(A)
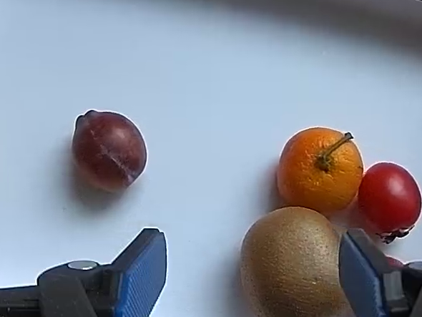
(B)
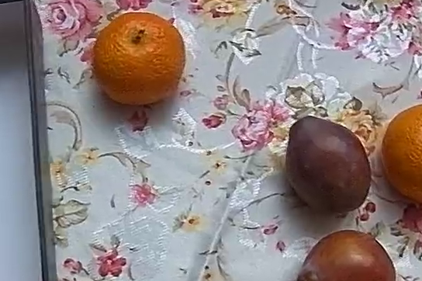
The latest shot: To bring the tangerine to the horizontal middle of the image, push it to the right.
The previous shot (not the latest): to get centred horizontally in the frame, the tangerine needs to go left.
